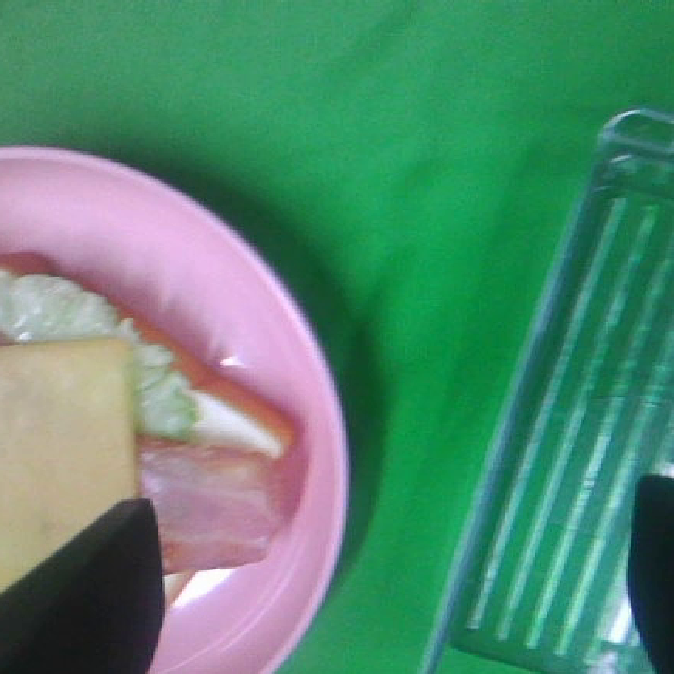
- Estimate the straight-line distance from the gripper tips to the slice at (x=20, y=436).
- ~18.5 cm
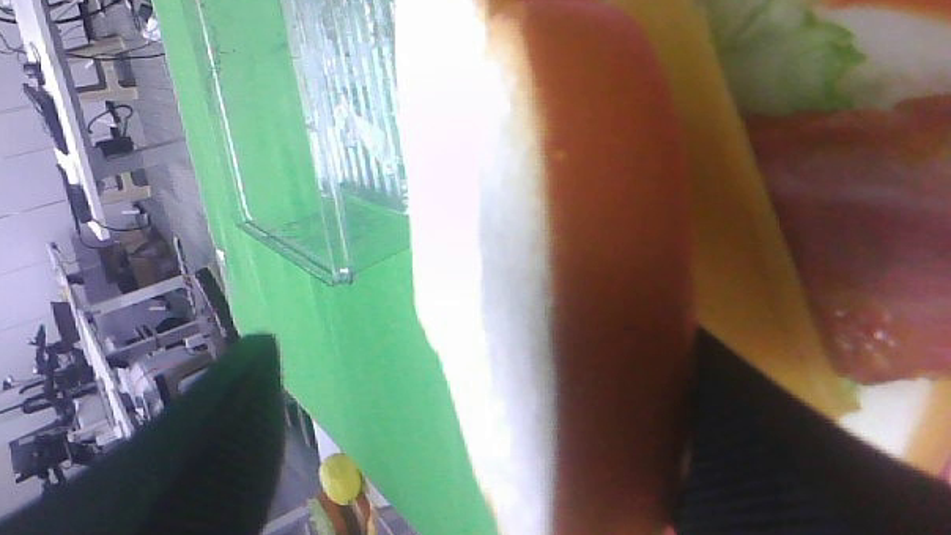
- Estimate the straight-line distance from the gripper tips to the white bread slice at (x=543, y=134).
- ~4.4 cm
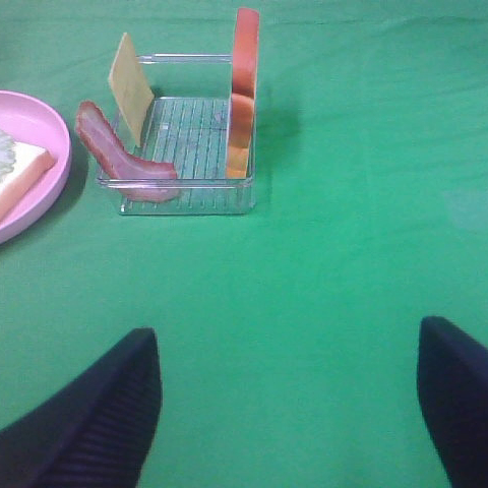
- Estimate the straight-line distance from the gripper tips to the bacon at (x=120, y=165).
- ~36.6 cm
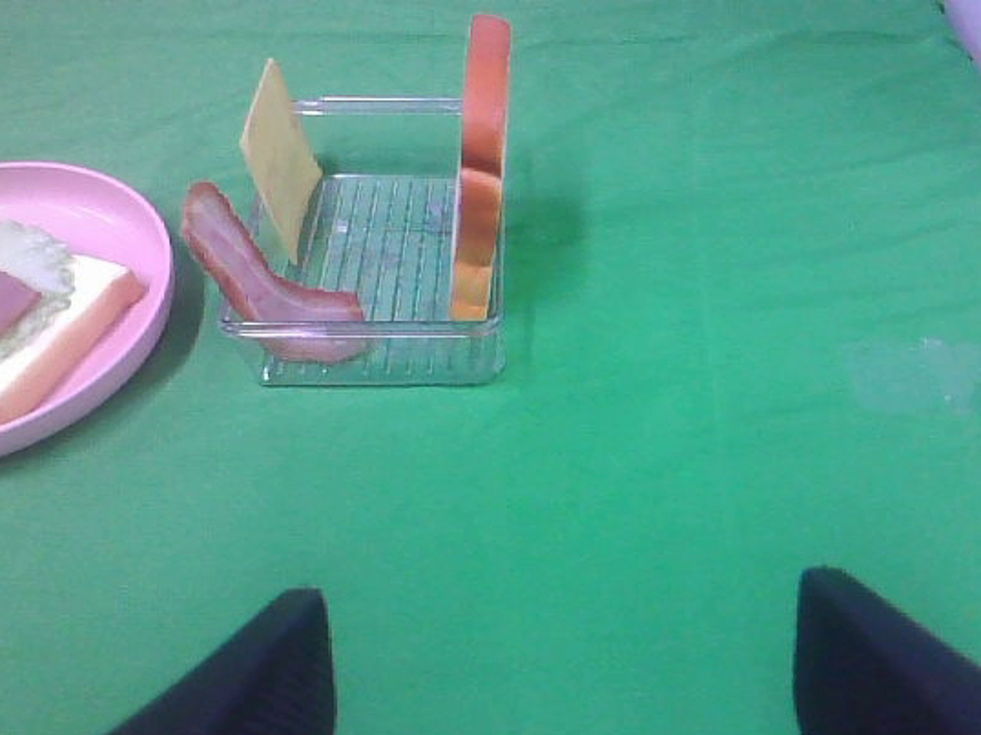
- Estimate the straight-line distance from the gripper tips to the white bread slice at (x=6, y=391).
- ~40.7 cm
